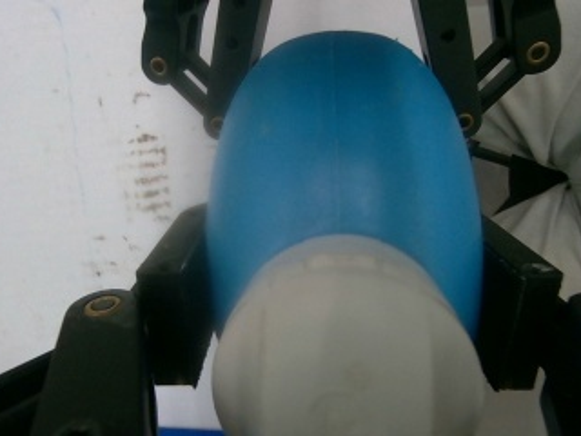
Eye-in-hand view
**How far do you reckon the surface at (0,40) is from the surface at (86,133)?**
10.1 cm

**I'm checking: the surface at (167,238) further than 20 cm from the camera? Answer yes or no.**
No

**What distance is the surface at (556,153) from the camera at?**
43.5 cm

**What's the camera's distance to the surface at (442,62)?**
10.0 cm

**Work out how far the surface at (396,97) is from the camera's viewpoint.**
7.5 cm

